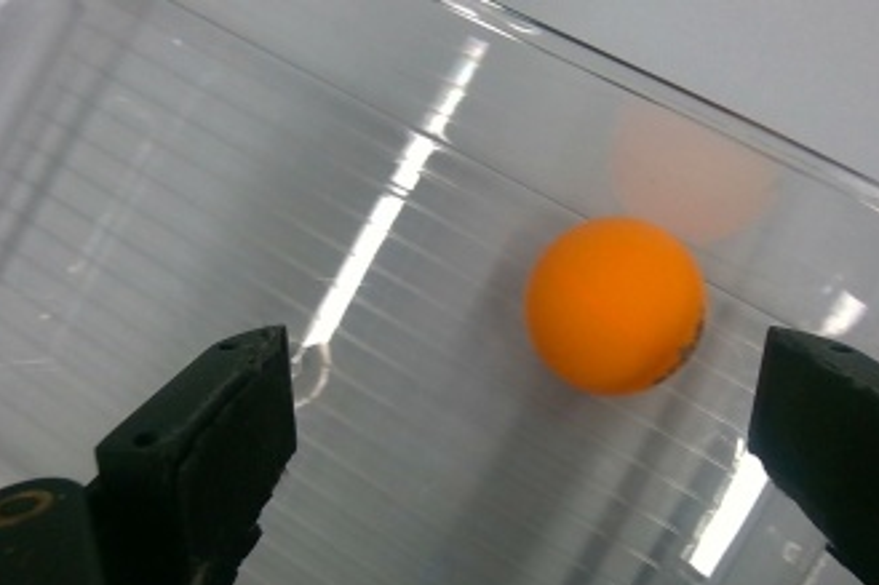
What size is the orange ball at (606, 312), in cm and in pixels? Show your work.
Real span ~ 3.9 cm
Endpoints: (551, 369), (679, 240)
Span in pixels = sqrt((679 - 551)**2 + (369 - 240)**2) = 182 px
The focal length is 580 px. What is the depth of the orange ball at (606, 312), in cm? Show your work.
Distance = focal length * real span / span in pixels = 580 * 3.9 / 182 = 12.4 cm
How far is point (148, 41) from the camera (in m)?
0.184
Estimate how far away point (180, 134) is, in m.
0.181
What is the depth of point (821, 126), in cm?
15.7
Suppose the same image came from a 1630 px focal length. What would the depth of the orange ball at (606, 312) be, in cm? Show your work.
Distance = focal length * real span / span in pixels = 1630 * 3.9 / 182 = 34.9 cm
